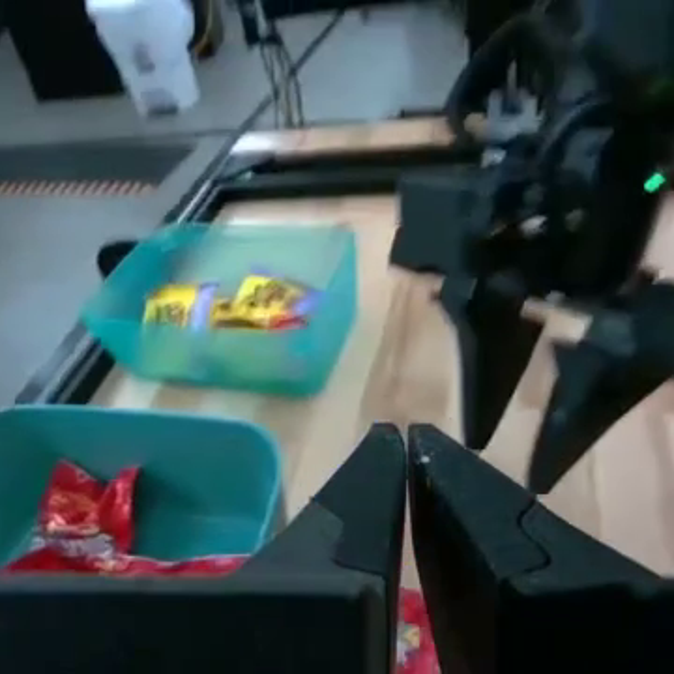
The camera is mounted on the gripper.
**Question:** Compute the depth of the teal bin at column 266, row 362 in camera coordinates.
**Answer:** 41.3 centimetres or so.

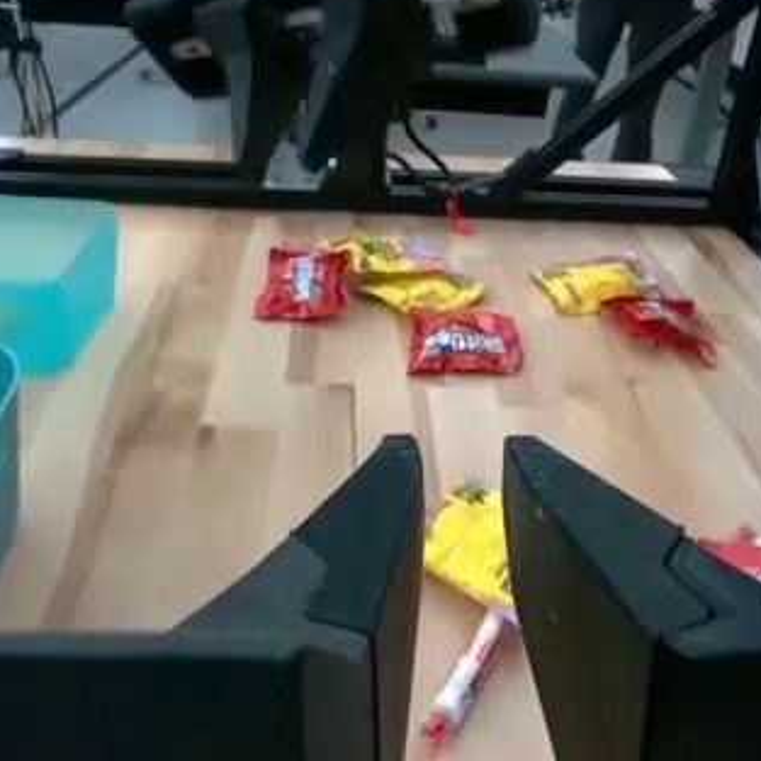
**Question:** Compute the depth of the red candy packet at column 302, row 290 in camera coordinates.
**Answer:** 56.1 centimetres or so.

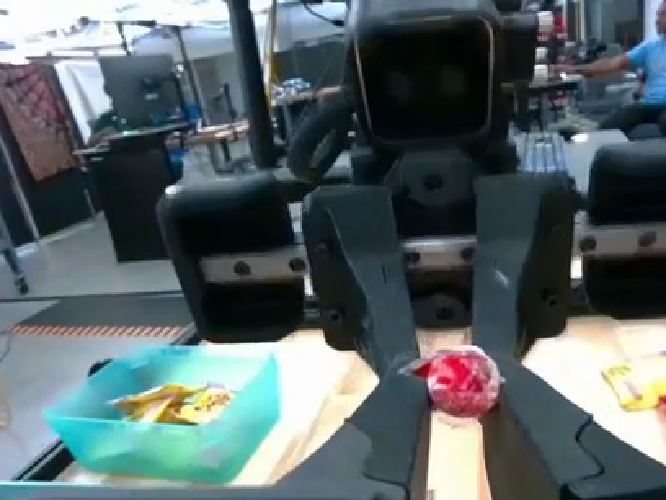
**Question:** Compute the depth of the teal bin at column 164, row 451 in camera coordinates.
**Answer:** 44.6 centimetres or so.

